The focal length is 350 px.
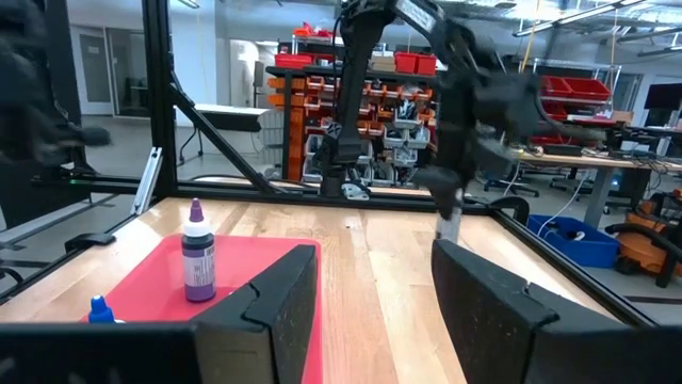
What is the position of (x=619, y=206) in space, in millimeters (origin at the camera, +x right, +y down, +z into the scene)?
(2365, 115, 2895)

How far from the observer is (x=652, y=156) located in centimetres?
240.3

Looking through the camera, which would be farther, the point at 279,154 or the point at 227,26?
the point at 227,26

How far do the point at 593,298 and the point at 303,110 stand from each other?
202.8cm

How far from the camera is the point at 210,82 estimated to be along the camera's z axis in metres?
4.425

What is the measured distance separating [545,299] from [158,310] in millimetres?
400

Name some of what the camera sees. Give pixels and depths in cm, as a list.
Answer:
- tray (245, 266): 43.7 cm

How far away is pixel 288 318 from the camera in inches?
2.63

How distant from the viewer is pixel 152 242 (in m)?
0.541

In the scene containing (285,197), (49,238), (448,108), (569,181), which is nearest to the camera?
(448,108)

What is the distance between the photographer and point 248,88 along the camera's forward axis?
450.4 centimetres

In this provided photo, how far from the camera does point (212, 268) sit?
0.404 metres

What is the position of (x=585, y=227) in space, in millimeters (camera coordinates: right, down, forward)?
(1692, 241, 2362)

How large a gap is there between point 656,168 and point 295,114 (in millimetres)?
2242

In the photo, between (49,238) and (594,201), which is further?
(594,201)

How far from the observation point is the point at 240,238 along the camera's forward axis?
0.425 m

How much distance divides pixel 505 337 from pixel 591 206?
10.310 feet

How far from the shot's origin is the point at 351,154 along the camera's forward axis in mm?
729
